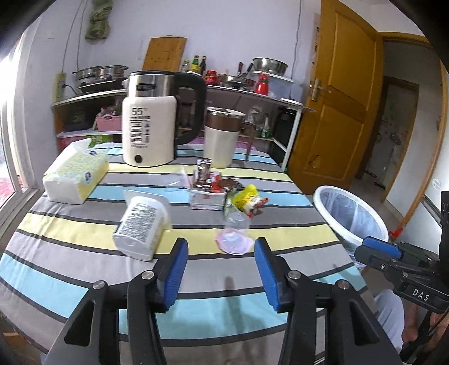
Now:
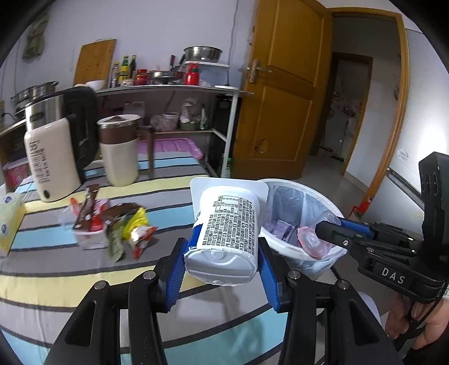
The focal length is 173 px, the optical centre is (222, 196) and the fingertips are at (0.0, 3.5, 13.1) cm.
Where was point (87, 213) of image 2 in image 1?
[206, 178]
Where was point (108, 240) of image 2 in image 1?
[223, 203]
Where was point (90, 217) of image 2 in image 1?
[210, 181]
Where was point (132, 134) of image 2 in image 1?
[237, 126]
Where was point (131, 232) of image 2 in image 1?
[246, 199]
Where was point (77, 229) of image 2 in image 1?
[198, 188]
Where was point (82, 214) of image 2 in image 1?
[203, 178]
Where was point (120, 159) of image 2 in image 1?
[225, 144]
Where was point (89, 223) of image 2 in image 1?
[209, 185]
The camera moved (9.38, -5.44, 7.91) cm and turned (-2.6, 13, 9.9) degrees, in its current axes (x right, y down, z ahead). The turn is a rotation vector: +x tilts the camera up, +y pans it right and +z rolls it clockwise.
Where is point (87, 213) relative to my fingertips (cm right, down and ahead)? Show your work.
In image 1: (206, 178)
Lens distortion: too large to triangulate
Depth by eye: about 18.3 cm
Right of the camera: about -18.6 cm
Down from the camera: about 2.4 cm
From the fingertips = (right, down, depth) - fingertips = (-18.6, 2.4, 18.3) - (0.0, 3.5, 13.1) = (-18.6, -1.1, 5.2) cm
Between the fingers? no
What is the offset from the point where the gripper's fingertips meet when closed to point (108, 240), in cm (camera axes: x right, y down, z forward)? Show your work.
In image 1: (223, 203)
Lens distortion: too large to triangulate
Depth by eye: about 18.1 cm
Right of the camera: about -14.6 cm
Down from the camera: about 5.7 cm
From the fingertips = (right, down, depth) - fingertips = (-14.6, 5.7, 18.1) - (0.0, 3.5, 13.1) = (-14.6, 2.2, 5.0) cm
Between the fingers? no
